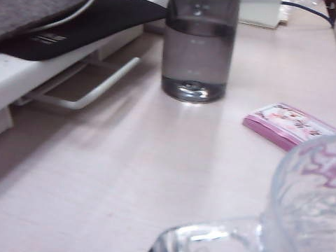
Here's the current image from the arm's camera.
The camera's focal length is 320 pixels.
[request] What's the depth to the smoky-grey bottle @ (x=199, y=31), in mm? Number only.
[reply] 282
[request] Give an estimate of the distance between the smoky-grey bottle @ (x=199, y=31) and the spot at pixel (x=90, y=197). Answer in mm. Number only.
[reply] 168
[request] Which sits in front relative to the camera, the spot at pixel (x=142, y=230) or the pink packet @ (x=290, y=124)?
[reply] spot at pixel (x=142, y=230)
